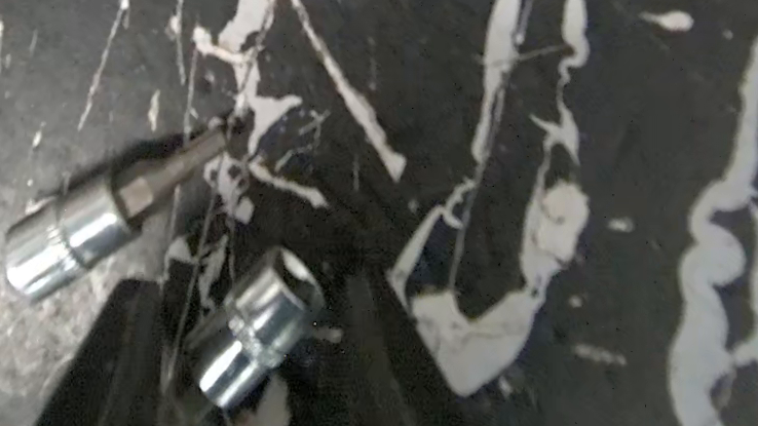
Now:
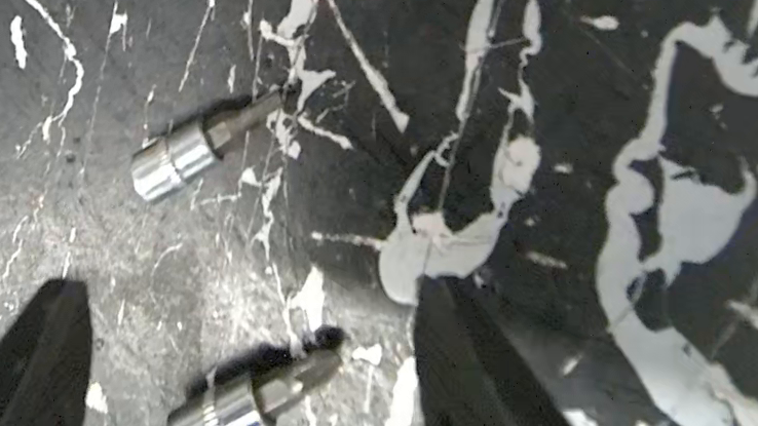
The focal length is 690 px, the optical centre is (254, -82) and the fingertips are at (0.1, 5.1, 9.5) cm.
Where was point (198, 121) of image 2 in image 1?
[105, 175]
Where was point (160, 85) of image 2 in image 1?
[51, 123]
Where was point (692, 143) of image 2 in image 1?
out of view
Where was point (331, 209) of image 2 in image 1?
[297, 293]
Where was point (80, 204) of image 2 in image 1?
out of view
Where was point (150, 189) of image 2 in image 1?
[32, 279]
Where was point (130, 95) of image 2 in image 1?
[8, 139]
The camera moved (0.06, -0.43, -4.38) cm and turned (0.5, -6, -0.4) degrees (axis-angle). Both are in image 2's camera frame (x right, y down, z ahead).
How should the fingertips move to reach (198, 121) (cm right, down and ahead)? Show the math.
In image 1: (105, 175)
Lens distortion: small
Corrected for the turn = (105, 175) rotated by (-0.5, 6, 0.4) degrees = (177, 177)
Disparity in y = 177 - 121 = 56 px
Pixels from centre = 177 - (-82) = 259 px
Depth = (focal length * move down - pixels from centre * move ahead) / disparity = (690 * (-0.43) - 259 * (-4.38)) / 56 = (-296.7 - (-1134.42)) / 56 = 837.72 / 56 = 15.0 cm
Right of the camera ≈ -1.2 cm
Down from the camera ≈ 4.1 cm
Offset = (right, down, depth) - fingertips = (-1.2, 4.1, 15.0) - (0.1, 5.1, 9.5) = (-1.3, -1.0, 5.5) cm
Between the fingers? no
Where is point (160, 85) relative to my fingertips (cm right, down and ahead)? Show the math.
In image 1: (51, 123)
Lens distortion: small
Corrected for the turn = (51, 123) rotated by (-0.5, 6, 0.4) degrees = (126, 123)
Disparity in y = 123 - 85 = 38 px
Pixels from centre = 123 - (-82) = 205 px
Depth = (focal length * move down - pixels from centre * move ahead) / disparity = (690 * (-0.43) - 205 * (-4.38)) / 38 = (-296.7 - (-897.9)) / 38 = 601.2 / 38 = 15.8 cm
Right of the camera ≈ -2.1 cm
Down from the camera ≈ 3.6 cm
Offset = (right, down, depth) - fingertips = (-2.1, 3.6, 15.8) - (0.1, 5.1, 9.5) = (-2.2, -1.5, 6.3) cm
Between the fingers? no
